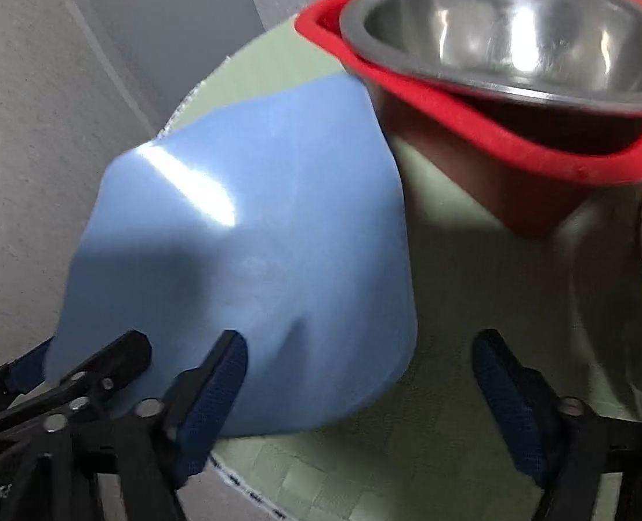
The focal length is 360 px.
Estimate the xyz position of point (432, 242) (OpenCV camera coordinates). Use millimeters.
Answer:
(52, -8, 160)

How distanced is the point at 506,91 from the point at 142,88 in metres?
1.701

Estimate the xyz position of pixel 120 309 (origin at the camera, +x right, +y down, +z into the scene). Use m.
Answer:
(-0.101, 0.026, 0.158)

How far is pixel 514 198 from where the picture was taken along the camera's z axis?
0.423ft

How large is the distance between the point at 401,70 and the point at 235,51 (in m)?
1.210

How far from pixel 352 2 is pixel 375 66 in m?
0.085

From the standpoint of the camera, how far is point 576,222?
14.3 centimetres

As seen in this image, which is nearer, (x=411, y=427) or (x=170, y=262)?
(x=411, y=427)

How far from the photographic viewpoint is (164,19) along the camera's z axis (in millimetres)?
999

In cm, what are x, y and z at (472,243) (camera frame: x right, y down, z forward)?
(7.0, -0.8, 15.5)

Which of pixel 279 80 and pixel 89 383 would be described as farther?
pixel 279 80

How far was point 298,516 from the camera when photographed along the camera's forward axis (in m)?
0.112

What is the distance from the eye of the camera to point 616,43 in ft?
0.432

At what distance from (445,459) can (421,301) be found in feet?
0.221

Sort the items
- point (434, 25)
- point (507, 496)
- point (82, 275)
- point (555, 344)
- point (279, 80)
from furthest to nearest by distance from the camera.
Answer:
point (279, 80) → point (434, 25) → point (82, 275) → point (555, 344) → point (507, 496)

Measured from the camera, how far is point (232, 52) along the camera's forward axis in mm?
1080

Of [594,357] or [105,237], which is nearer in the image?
[594,357]

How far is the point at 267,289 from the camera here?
0.160m

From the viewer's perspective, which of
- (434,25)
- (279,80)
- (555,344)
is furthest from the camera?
(279,80)

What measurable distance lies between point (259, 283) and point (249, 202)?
0.139ft

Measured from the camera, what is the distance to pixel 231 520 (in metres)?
0.845

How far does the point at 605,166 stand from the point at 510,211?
0.219 ft

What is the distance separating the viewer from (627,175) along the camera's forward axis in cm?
7.0
